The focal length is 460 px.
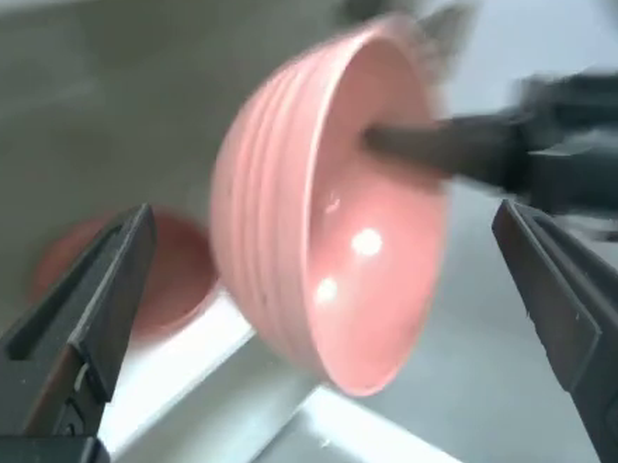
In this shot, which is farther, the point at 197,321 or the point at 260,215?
the point at 197,321

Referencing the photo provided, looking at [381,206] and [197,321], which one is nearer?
[381,206]

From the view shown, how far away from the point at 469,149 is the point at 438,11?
18.9 cm

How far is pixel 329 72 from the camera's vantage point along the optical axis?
0.14 m

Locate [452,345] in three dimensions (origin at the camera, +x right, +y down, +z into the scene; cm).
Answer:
(15.6, 12.5, 50.7)

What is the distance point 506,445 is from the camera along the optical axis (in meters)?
0.55

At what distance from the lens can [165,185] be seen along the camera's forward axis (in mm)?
536

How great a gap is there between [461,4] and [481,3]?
0.01 m

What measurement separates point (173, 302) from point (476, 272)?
280 mm

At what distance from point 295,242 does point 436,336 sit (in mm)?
426

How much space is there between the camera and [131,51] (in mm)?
553

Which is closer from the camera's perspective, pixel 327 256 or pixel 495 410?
pixel 327 256

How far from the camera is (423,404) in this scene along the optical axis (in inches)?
22.99

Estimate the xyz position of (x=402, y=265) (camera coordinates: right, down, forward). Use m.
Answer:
(0.046, 0.017, 0.231)

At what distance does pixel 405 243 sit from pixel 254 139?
0.12 m

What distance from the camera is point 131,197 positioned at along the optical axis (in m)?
0.51

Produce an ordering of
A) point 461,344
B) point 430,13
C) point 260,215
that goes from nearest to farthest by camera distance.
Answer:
point 260,215, point 430,13, point 461,344

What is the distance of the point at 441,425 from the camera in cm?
58.8

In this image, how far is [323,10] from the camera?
0.39 meters

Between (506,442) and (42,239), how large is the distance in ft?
1.84

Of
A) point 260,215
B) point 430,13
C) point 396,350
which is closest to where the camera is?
point 260,215

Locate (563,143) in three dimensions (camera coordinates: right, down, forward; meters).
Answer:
(0.101, -0.035, 0.187)

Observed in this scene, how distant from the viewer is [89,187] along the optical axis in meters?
0.51
